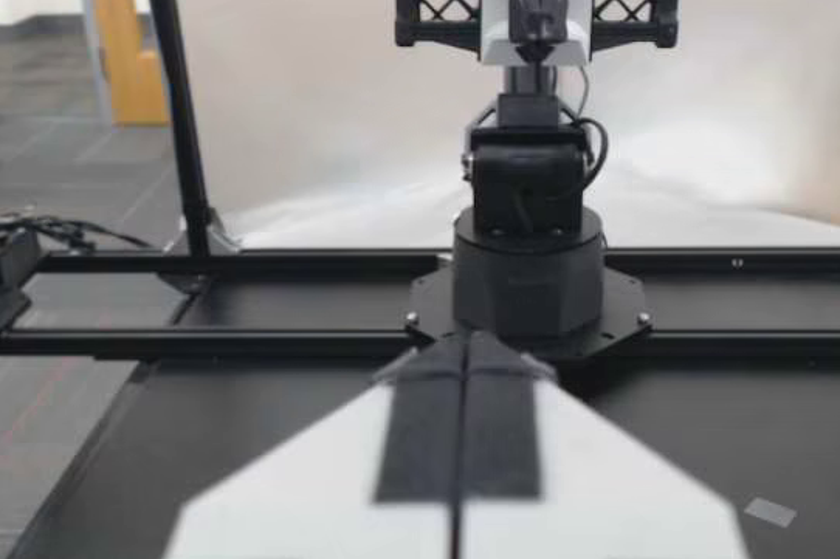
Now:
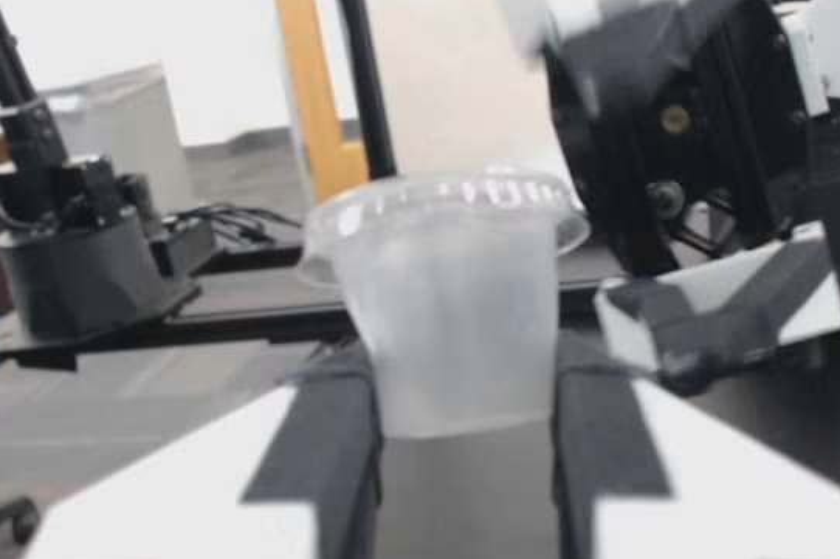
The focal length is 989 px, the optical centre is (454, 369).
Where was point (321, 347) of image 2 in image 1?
[140, 365]
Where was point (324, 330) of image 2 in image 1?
[145, 352]
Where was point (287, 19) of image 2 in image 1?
out of view
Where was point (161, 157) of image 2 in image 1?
out of view
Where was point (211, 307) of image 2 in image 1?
[42, 321]
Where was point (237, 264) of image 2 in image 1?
[60, 265]
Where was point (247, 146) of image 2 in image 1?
[36, 31]
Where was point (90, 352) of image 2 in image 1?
out of view
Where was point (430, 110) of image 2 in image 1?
[238, 144]
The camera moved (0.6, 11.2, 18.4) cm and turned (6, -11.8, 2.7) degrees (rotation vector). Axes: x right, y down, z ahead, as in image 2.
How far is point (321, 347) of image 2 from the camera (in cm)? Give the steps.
Match in image 1: (140, 365)
Lens distortion: small
Corrected for the turn = (140, 365) rotated by (-6, 11.8, -2.7) degrees = (355, 477)
Parallax in y = 477 - 347 = 130 px
Pixels from centre = 477 - 369 = 108 px
Depth = (focal length · move down - pixels from centre · move ahead) / parallax = (989 · 11.2 - 108 · 18.4) / 130 = (11076.8 - 1987.2) / 130 = 9089.6 / 130 = 69.9 cm
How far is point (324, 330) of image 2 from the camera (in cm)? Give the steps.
Match in image 1: (145, 352)
Lens distortion: small
Corrected for the turn = (145, 352) rotated by (-6, 11.8, -2.7) degrees = (359, 464)
Parallax in y = 464 - 330 = 134 px
Pixels from centre = 464 - 369 = 95 px
Depth = (focal length · move down - pixels from centre · move ahead) / parallax = (989 · 11.2 - 95 · 18.4) / 134 = (11076.8 - 1748) / 134 = 9328.8 / 134 = 69.6 cm
